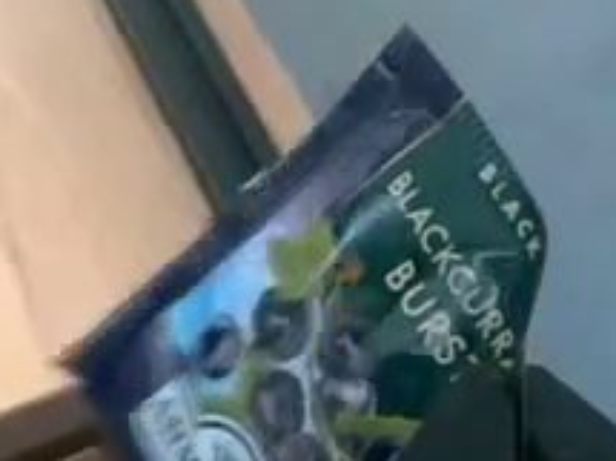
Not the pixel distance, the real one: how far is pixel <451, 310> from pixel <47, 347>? 5.6 inches
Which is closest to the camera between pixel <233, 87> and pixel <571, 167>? Pixel <233, 87>
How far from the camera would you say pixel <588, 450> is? 3.1 inches
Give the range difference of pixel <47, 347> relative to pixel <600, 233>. -37.4 inches
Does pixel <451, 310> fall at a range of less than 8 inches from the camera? Yep
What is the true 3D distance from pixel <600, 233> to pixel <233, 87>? 39.7 inches
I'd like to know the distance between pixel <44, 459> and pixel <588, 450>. 4.2 inches
